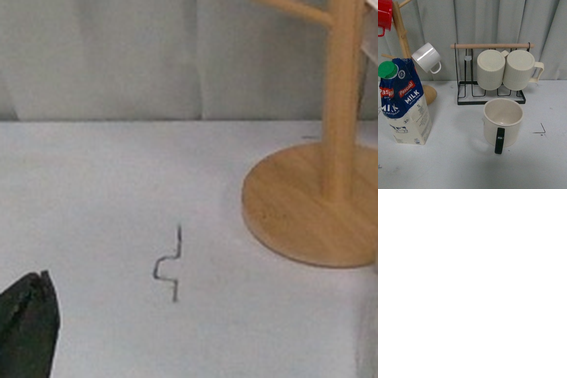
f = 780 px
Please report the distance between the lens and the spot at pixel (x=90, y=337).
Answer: 17.6 inches.
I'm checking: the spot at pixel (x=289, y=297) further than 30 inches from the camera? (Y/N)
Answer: N.
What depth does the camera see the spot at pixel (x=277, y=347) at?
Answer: 17.0 inches.
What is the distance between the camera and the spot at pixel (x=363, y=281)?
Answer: 18.4 inches.
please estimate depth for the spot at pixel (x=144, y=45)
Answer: 22.3 inches.
